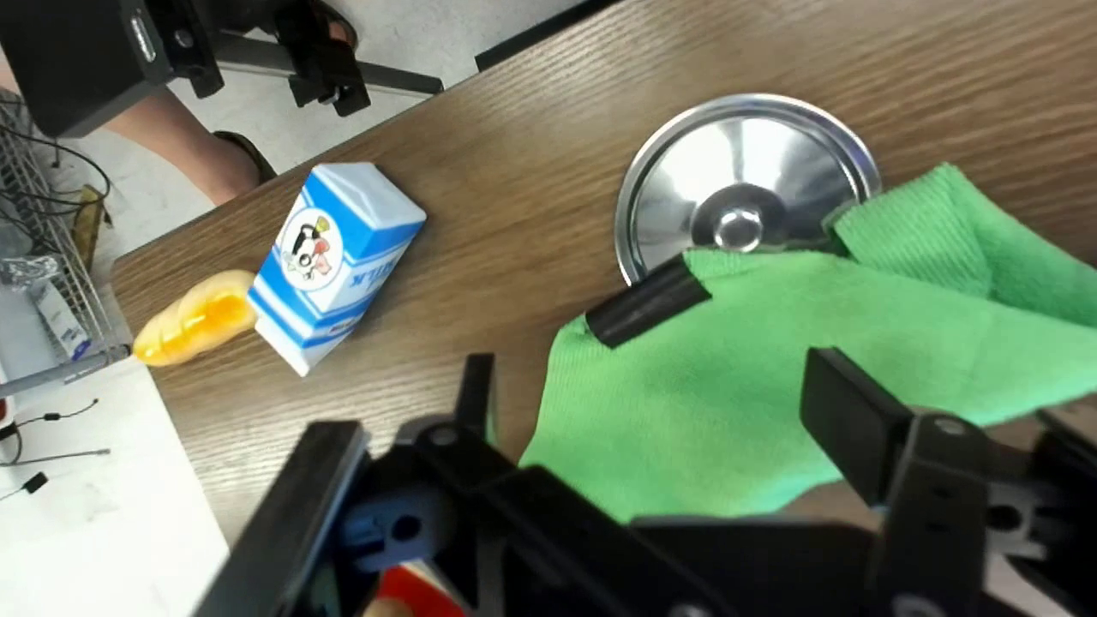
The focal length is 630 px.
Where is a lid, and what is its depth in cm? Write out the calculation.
Pixel: (744, 174)
Edges: (618, 201), (870, 155)
Size in the image = sqrt((870 - 618)^2 + (201 - 155)^2) = 256 px
True size ≈ 9.5 cm
Depth = focal length * true size / size in the image = 630 * 9.5 / 256 = 23.4 cm
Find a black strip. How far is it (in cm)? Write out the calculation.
Pixel: (668, 292)
Edges: (591, 331), (694, 277)
Size in the image = sqrt((694 - 591)^2 + (331 - 277)^2) = 116 px
True size ≈ 4.9 cm
Depth = focal length * true size / size in the image = 630 * 4.9 / 116 = 26.6 cm
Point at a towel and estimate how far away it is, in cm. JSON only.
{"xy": [954, 305], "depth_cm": 20.7}
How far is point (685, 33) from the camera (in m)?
0.242
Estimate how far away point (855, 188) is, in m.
0.233
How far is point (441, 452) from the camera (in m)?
0.111
